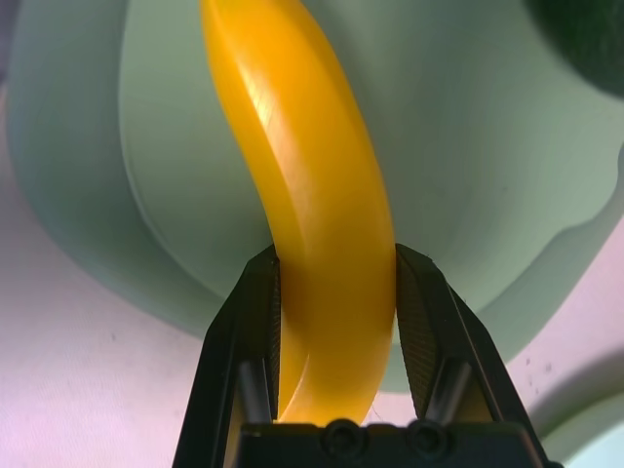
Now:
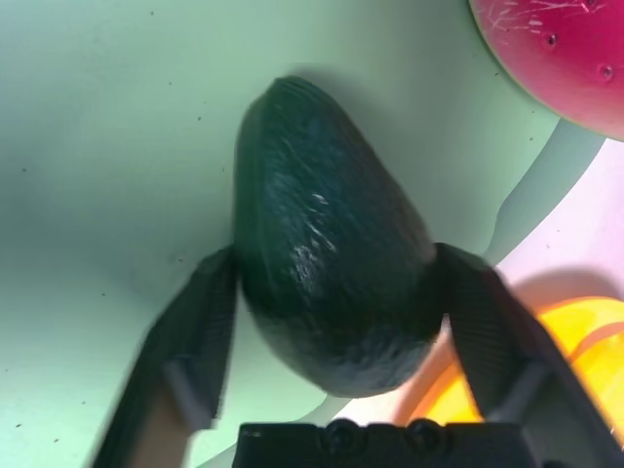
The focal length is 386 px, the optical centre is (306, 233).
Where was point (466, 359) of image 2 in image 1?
on the gripper
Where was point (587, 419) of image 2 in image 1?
on the gripper
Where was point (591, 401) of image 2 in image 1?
on the gripper
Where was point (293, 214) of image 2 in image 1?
out of view
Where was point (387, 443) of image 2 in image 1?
on the gripper
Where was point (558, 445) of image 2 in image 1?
on the gripper
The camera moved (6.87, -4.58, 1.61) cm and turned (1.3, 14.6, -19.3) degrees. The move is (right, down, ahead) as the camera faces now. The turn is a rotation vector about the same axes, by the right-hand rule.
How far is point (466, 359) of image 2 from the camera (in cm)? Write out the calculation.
Same point in image 1: it moves with the camera, so can't triangulate
Depth ≈ 10.0 cm
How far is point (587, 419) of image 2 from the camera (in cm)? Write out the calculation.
Same point in image 1: it moves with the camera, so can't triangulate
Depth ≈ 6.7 cm
